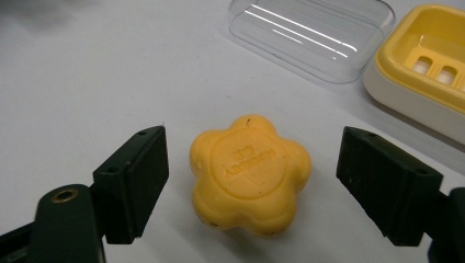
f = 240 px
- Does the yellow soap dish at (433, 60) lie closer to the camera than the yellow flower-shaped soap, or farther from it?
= farther
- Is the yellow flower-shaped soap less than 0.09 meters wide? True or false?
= true
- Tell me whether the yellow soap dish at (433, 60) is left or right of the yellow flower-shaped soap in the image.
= right
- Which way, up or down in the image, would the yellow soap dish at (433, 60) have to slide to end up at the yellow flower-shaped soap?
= down
